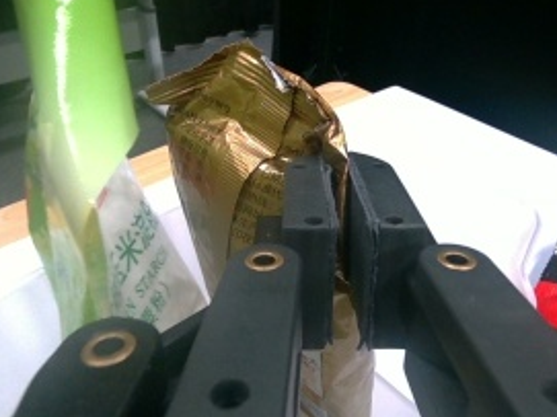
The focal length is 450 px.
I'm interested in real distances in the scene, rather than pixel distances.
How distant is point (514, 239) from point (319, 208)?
30.0 cm

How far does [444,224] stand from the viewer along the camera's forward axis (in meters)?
0.34

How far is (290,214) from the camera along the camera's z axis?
0.280 feet

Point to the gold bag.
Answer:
[253, 153]

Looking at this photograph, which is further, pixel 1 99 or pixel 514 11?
pixel 1 99

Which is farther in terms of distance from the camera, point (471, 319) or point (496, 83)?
point (496, 83)

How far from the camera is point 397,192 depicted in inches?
3.69

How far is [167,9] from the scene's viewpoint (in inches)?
78.96

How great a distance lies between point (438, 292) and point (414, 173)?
346 mm

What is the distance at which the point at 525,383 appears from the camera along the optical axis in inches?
1.88

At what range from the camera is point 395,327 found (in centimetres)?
8.4

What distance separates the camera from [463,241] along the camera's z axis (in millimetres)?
328

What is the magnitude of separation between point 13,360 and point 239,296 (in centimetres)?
15.6

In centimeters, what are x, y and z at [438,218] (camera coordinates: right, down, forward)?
(12.7, 0.8, 34.7)

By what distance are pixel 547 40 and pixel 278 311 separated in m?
1.08

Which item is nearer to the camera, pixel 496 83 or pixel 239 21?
pixel 496 83

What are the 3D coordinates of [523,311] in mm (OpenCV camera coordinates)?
(34, 14, 60)

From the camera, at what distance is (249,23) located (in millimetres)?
2348
